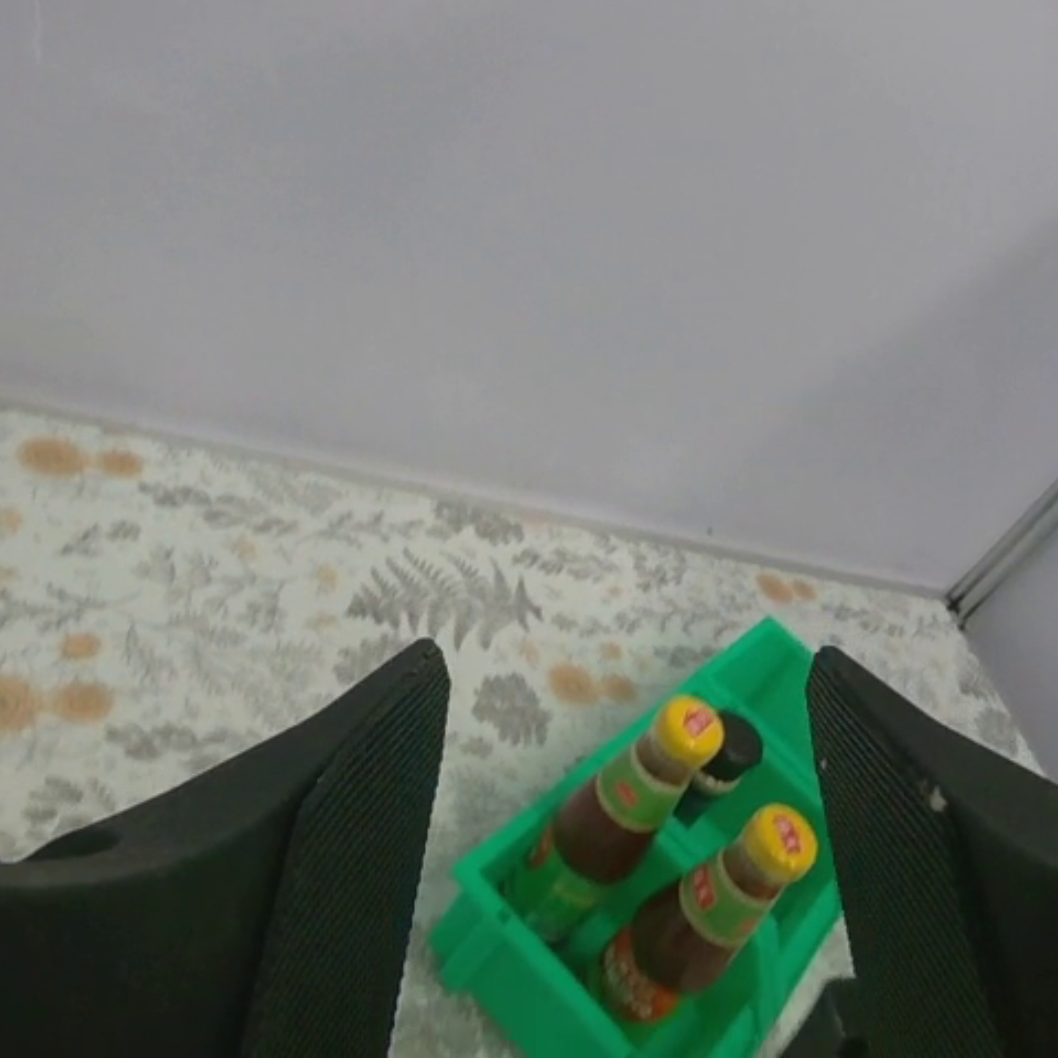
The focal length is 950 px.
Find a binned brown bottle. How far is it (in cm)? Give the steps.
Position in the image: (609, 816)
Opposite edges: (586, 782), (649, 845)
Apparent size = sqrt((649 - 586)^2 + (845 - 782)^2) = 89 px
True size: about 4.4 cm
Distance from the camera = focal length * true size / apparent size = 950 * 4.4 / 89 = 47.0 cm
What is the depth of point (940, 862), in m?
0.086
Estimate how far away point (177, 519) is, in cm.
64.0
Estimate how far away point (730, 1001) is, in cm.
53.7
